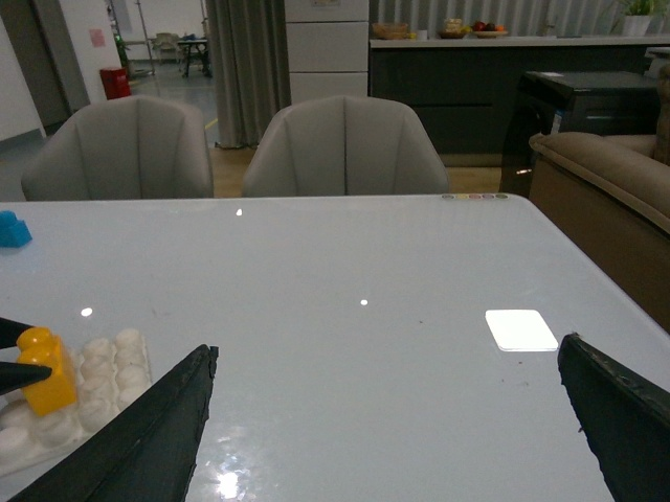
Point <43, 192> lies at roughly 37.5 inches from the camera.
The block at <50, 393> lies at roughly 14.2 inches from the camera.
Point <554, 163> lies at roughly 61.9 inches from the camera.
